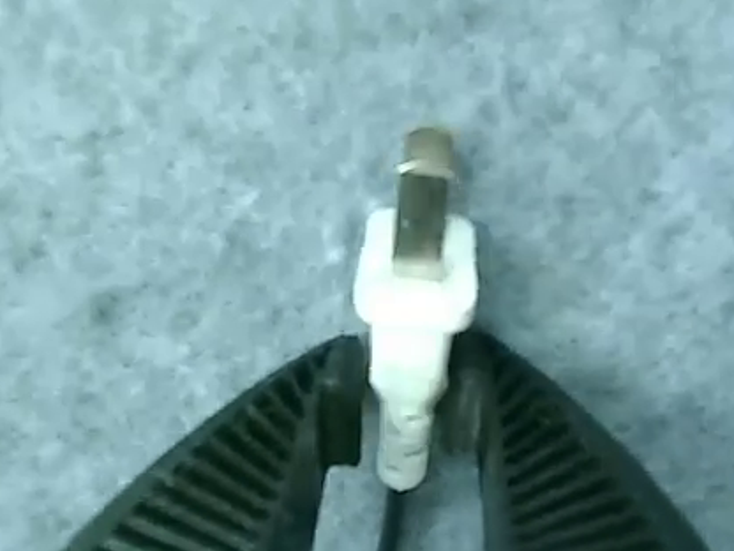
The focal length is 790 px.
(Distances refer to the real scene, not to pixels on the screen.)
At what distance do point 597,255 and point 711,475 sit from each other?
0.04 m

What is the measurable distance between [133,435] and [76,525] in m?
0.02

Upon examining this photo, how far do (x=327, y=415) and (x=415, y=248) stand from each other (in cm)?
2.9

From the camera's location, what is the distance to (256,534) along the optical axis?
89 mm

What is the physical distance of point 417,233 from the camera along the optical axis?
91 millimetres

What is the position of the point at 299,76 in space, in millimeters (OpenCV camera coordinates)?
(-9, -26, 103)

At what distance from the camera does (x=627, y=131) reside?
101 mm

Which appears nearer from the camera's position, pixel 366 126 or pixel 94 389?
pixel 366 126

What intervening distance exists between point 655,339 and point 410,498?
0.05 metres

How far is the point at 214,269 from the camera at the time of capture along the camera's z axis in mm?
116

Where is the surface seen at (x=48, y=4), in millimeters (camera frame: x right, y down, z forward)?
(-41, -35, 104)

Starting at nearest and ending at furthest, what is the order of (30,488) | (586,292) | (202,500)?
(202,500)
(586,292)
(30,488)

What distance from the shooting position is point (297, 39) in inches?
3.99

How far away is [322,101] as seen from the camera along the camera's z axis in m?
0.10

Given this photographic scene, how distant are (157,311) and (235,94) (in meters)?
0.04

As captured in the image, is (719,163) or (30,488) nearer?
(719,163)

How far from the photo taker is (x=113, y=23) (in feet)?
0.34

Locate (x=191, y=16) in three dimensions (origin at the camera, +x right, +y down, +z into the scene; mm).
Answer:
(-22, -33, 102)

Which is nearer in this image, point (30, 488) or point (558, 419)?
point (558, 419)

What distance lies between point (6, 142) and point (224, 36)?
0.04m

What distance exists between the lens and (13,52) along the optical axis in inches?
4.22

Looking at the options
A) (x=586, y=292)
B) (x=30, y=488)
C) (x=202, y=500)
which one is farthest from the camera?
(x=30, y=488)

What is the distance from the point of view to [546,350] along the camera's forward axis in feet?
0.38
